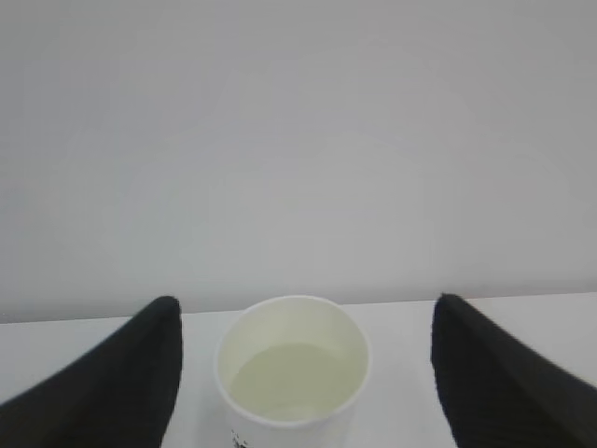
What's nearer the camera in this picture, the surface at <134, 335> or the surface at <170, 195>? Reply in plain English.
Checking the surface at <134, 335> against the surface at <170, 195>, the one with less depth is the surface at <134, 335>.

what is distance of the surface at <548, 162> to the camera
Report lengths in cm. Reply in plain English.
Measured from the camera, the surface at <548, 162> is 40.4 cm away.

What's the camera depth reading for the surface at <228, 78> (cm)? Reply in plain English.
The depth of the surface at <228, 78> is 33.6 cm.

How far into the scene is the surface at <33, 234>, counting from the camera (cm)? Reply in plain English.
The surface at <33, 234> has a depth from the camera of 39.1 cm.

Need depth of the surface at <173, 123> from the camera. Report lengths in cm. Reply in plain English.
The estimated depth of the surface at <173, 123> from the camera is 35.0 cm.

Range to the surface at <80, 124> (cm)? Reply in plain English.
Looking through the camera, the surface at <80, 124> is about 34.4 cm away.

